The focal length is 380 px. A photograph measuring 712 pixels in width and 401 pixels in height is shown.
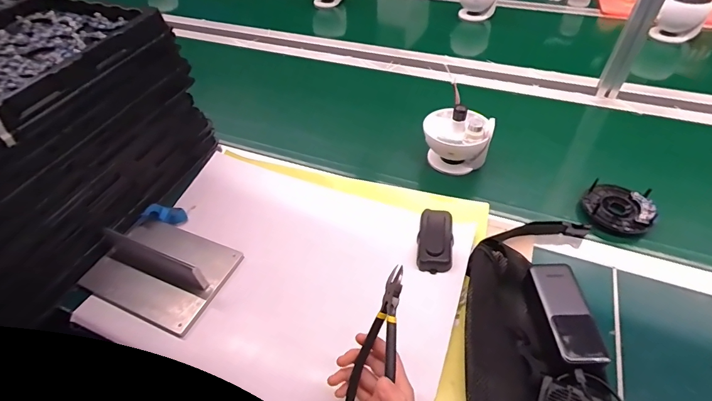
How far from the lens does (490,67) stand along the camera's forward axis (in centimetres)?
99.5

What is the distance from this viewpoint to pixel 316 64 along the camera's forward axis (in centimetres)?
99.2

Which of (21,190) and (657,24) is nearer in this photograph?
(21,190)

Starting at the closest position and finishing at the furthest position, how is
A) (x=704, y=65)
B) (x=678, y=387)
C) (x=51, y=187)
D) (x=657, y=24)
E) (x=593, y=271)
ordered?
(x=678, y=387) → (x=51, y=187) → (x=593, y=271) → (x=657, y=24) → (x=704, y=65)

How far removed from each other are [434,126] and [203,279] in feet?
1.48

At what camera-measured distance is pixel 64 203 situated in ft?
1.69

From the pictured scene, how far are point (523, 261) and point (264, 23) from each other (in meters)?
1.35

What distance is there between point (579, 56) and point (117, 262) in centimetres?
146.2

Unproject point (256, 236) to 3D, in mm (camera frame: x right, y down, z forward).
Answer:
(-160, 58, 617)

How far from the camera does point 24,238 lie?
48.6cm

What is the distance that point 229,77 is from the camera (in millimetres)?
746

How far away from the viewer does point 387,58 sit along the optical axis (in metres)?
1.01

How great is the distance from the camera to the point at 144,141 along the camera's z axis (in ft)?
1.99

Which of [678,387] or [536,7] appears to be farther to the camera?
[536,7]

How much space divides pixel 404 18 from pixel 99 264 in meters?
1.28

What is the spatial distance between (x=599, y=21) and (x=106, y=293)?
1.49 metres

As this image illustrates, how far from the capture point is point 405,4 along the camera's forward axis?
1.40 m

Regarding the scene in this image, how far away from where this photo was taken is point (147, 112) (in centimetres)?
59.7

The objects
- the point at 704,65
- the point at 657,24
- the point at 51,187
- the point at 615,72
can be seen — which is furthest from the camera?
the point at 704,65

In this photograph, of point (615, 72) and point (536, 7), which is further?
point (536, 7)

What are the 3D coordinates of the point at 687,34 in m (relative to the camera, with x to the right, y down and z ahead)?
(0.870, -0.436, 1.005)

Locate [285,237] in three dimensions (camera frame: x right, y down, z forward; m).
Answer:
(-0.113, 0.060, 0.612)

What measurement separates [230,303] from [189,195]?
0.763 ft
